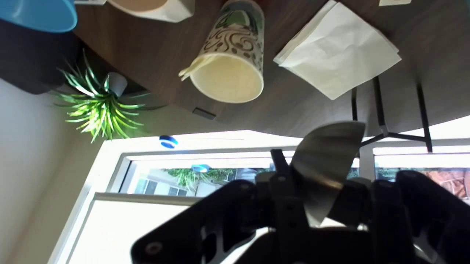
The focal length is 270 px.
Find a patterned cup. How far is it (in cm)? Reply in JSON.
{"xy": [235, 40], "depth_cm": 29.1}
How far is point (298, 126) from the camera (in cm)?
59.3
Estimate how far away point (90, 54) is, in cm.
104.5
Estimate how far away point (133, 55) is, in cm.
47.8
